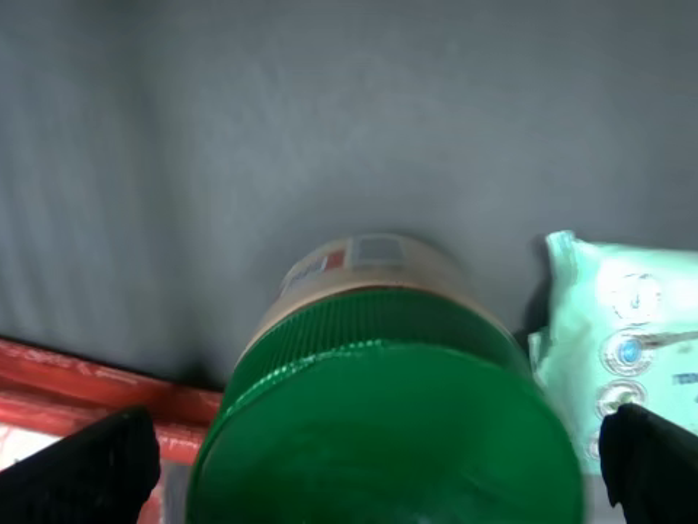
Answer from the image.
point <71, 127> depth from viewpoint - 5.8 inches
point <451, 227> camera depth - 5.8 inches
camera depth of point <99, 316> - 6.4 inches
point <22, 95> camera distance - 5.7 inches
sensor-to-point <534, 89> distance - 5.4 inches
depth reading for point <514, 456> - 2.8 inches
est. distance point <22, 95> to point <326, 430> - 5.5 inches
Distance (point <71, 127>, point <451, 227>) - 4.7 inches
